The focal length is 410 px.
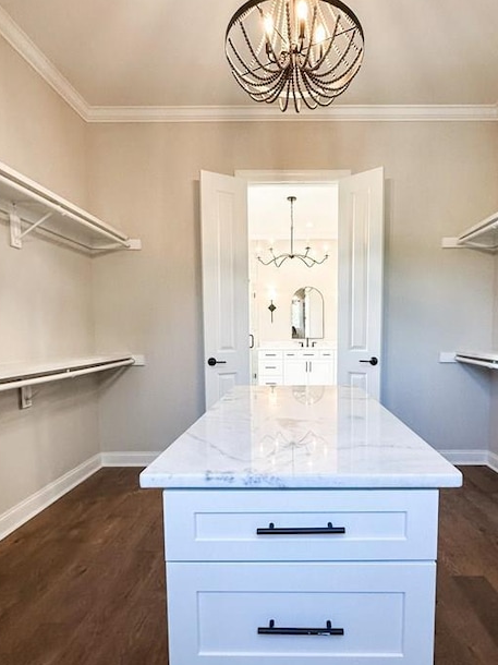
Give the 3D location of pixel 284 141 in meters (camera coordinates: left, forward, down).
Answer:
(-0.30, 3.34, -1.50)

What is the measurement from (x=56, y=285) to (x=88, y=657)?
7.44ft

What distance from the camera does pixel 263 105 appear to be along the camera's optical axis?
3.29 m

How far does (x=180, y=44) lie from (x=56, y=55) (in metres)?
0.81

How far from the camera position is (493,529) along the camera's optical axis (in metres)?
2.13

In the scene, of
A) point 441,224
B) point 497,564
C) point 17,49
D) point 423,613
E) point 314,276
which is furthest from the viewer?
point 314,276

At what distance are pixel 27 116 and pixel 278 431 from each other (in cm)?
270

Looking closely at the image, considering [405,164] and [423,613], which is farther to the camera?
[405,164]

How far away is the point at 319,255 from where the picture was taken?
691cm

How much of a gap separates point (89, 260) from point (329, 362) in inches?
153

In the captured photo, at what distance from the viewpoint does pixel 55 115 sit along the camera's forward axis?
10.1 ft

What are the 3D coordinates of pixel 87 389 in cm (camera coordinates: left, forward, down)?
(125, 335, 47)

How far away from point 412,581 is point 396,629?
0.37ft

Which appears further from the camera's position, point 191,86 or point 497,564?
point 191,86

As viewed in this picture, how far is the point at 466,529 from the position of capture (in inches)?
84.7

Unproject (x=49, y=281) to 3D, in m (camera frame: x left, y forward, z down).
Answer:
(1.32, 2.92, -0.32)

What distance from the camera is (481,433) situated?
3177 millimetres

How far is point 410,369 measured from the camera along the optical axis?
10.7ft

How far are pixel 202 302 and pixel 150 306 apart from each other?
1.41 feet

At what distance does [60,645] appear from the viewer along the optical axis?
149 cm

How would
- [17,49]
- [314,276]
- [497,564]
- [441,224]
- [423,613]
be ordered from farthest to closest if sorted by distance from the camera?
[314,276] → [441,224] → [17,49] → [497,564] → [423,613]

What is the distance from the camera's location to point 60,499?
2845 millimetres
